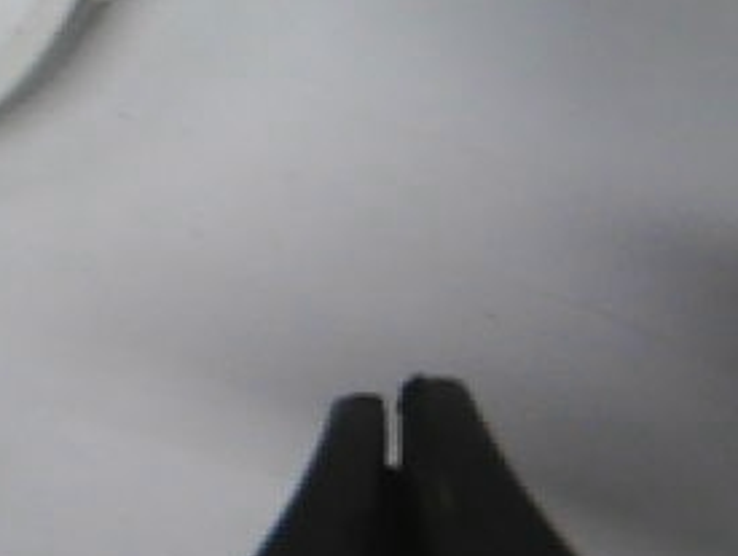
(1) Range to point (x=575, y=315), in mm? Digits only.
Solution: 242
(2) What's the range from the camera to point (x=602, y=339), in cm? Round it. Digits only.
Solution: 24
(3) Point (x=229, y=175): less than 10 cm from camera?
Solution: No
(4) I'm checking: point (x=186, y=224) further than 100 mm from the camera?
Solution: Yes
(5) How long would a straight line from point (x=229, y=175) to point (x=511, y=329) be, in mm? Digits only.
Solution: 59
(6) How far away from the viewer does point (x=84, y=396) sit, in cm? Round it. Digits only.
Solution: 25
